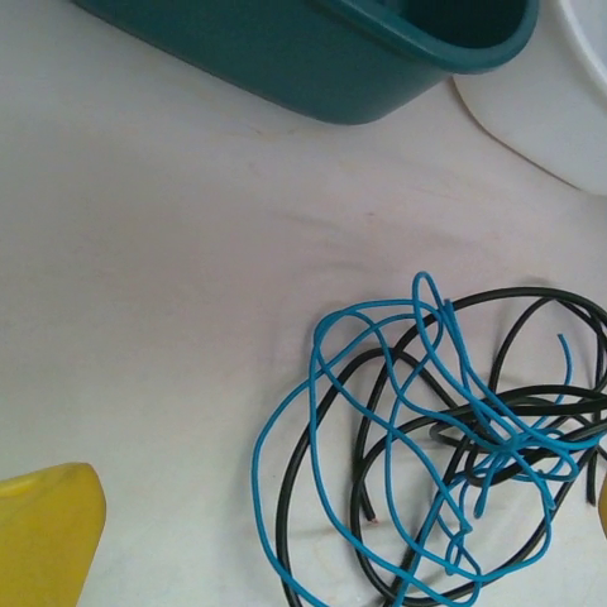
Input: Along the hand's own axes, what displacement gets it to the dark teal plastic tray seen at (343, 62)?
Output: Left: 0.2 cm, up: 7.3 cm and forward: 8.6 cm.
